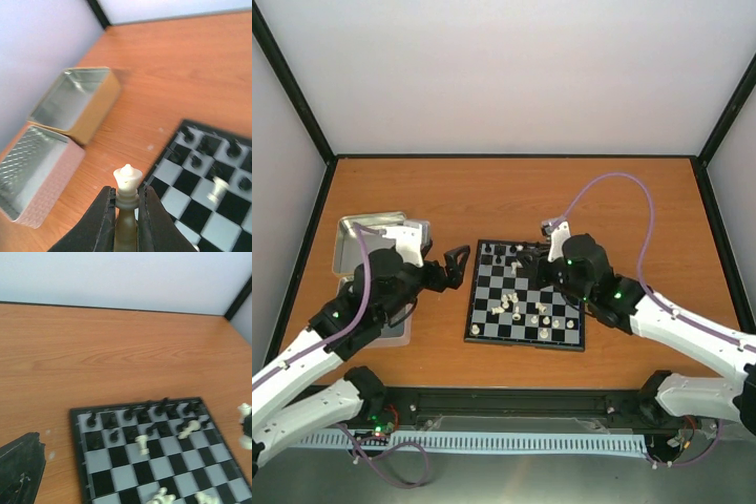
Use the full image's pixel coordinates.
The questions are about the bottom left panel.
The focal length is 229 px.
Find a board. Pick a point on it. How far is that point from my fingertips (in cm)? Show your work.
Where the fingertips would meet: pixel (150, 448), depth ≈ 9.5 cm
Board: pixel (114, 472), depth ≈ 32.9 cm
Forward = object depth - fingertip depth = 32.9 - 9.5 = 23.4 cm
Right of the fingertips ≈ -4.9 cm
Down from the fingertips ≈ 12.1 cm
Straight-line distance = √(forward² + right² + down²) = √(23.4² + (-4.9)² + 12.1²) = 26.8 cm
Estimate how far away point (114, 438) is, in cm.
36.0
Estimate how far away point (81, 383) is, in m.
0.439
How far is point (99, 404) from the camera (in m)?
0.421
